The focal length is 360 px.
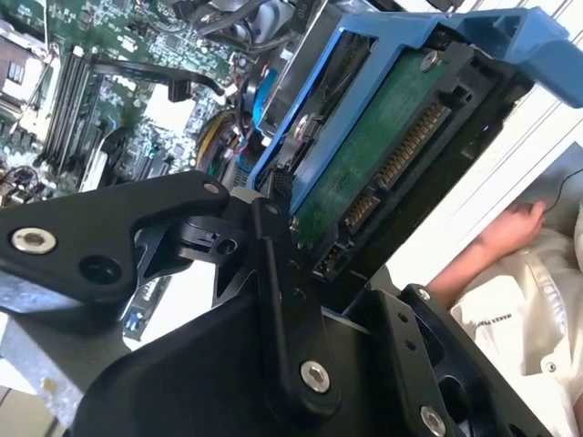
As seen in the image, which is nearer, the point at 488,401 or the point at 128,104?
the point at 488,401

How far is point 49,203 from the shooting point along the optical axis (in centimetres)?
7.1

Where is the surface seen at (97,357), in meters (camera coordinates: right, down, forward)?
(-0.033, 0.024, 0.061)

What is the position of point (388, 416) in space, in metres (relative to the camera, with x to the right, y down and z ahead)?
(0.019, 0.039, 0.070)

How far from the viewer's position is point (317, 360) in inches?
2.64

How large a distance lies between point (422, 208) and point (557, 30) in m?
0.046

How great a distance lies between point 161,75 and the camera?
0.234m

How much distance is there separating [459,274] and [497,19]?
2.200 feet

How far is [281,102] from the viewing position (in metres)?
0.276

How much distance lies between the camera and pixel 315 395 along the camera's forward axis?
0.061 m

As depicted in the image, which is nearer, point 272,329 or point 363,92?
point 272,329

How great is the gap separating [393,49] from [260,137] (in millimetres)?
236

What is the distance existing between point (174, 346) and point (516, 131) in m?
0.499

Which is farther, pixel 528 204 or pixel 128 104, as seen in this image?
pixel 528 204

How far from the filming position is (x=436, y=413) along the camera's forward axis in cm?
7.0

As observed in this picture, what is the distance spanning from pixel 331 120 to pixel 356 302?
0.229 feet

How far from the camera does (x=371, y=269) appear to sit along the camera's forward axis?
0.106 meters

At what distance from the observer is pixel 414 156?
92mm

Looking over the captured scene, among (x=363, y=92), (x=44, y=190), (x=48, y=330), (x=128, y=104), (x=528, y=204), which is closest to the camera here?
(x=48, y=330)

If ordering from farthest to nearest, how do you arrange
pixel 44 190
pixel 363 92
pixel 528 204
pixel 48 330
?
pixel 528 204 > pixel 44 190 > pixel 363 92 > pixel 48 330

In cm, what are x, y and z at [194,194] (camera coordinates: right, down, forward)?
(-2.6, -0.6, 9.9)

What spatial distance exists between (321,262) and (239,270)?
2.5cm

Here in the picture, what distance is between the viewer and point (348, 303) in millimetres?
111
